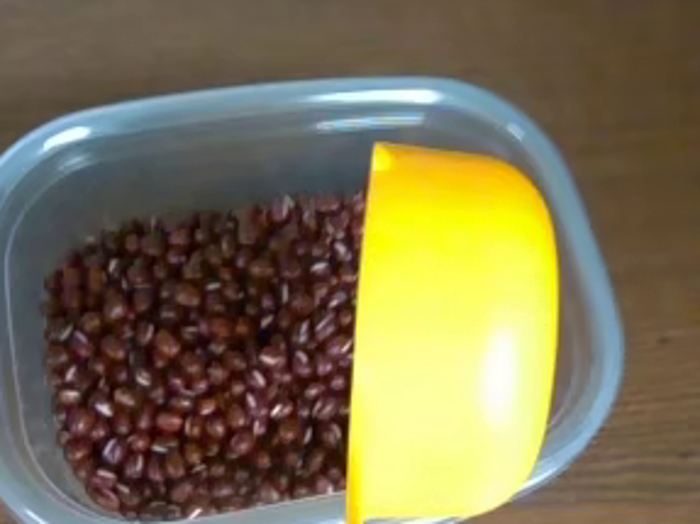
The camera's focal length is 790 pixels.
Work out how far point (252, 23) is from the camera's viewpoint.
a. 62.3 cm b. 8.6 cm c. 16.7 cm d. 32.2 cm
d
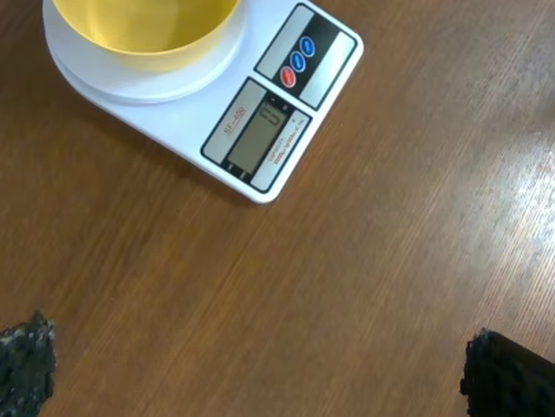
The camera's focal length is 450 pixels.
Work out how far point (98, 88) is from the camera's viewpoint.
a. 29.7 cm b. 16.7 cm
a
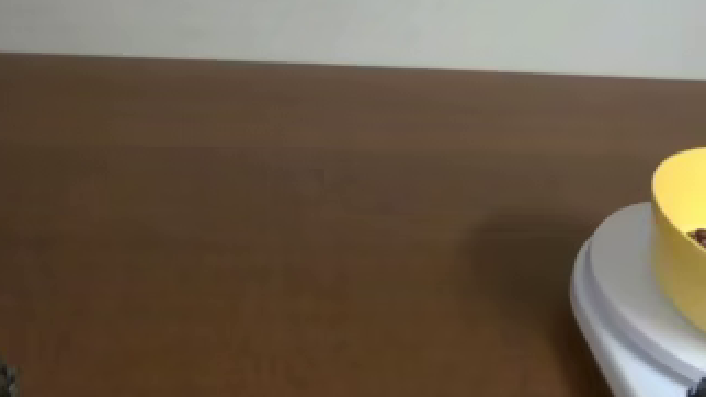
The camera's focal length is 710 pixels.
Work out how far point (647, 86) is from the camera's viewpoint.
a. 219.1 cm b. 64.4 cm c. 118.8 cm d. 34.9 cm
b
